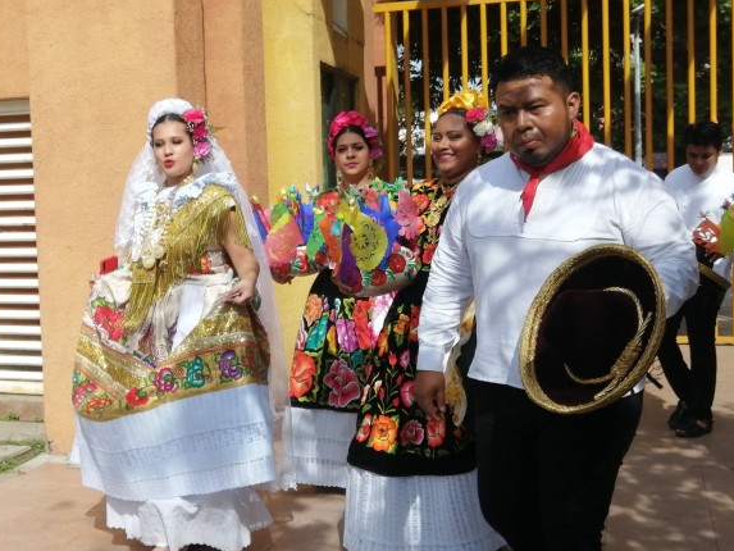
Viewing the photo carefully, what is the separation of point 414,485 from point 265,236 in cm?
149

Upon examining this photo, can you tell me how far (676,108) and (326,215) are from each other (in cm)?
1760

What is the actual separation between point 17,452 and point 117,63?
2.37 m

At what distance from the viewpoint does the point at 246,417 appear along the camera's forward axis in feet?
14.6

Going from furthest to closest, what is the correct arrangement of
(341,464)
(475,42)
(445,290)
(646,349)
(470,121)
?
(475,42) → (341,464) → (470,121) → (445,290) → (646,349)

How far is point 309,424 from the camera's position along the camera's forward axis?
17.5ft

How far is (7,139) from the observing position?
23.9 ft

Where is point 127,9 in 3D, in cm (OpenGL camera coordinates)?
(-129, 144, -574)

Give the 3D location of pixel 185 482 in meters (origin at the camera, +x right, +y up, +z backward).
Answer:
(-0.74, -0.84, -4.31)

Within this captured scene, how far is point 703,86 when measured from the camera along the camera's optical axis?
19098 mm

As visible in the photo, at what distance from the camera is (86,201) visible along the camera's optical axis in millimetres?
5853

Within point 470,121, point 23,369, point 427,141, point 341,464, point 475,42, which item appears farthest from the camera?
point 475,42

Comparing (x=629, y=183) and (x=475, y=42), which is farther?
(x=475, y=42)

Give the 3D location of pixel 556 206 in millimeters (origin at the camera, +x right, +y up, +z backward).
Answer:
(555, 201, -3169)

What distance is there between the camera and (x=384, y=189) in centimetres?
450

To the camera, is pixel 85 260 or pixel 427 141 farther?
pixel 427 141

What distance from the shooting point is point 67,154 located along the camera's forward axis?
588 centimetres

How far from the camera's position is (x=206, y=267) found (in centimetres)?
456

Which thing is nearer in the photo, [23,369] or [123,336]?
[123,336]

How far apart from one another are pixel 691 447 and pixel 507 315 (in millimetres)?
3383

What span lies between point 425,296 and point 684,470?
2754 mm

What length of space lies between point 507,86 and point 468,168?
3.82ft

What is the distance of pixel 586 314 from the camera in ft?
9.73
